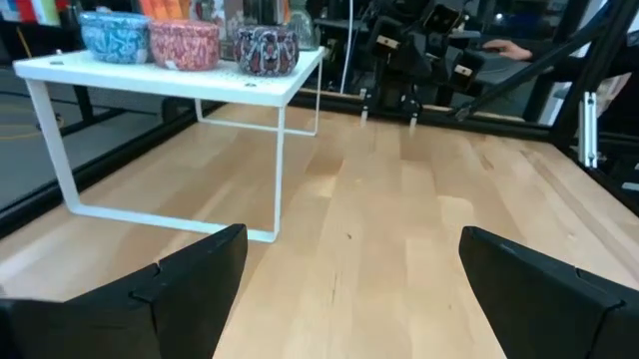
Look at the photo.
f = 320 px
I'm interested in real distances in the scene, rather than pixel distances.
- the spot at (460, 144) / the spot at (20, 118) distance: 3128 mm
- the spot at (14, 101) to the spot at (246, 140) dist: 3310 mm
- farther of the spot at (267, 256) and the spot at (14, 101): the spot at (14, 101)
